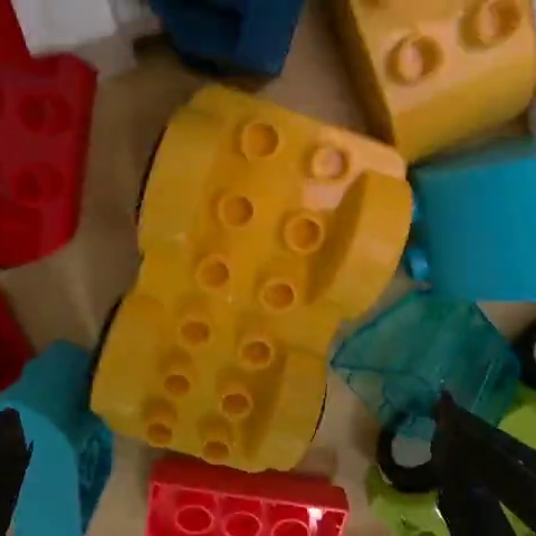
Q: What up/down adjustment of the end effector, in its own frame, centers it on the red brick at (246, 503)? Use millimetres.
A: For the arm to point straight at the red brick at (246, 503), its up/down shift in gripper coordinates is 57 millimetres down.
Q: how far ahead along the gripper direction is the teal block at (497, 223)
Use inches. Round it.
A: Looks like 1 inch.
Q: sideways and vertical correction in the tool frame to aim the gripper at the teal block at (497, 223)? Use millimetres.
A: In gripper coordinates, pointing the fingers straight at the teal block at (497, 223) calls for a shift of 60 millimetres right and 40 millimetres up.
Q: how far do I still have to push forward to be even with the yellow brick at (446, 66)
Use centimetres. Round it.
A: Close to 3 centimetres.
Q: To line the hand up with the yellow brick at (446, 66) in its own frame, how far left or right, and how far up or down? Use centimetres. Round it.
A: Move the gripper 5 centimetres right and 7 centimetres up.
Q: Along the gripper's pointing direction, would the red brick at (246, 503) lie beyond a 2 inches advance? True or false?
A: False.
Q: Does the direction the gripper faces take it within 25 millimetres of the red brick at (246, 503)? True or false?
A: False.
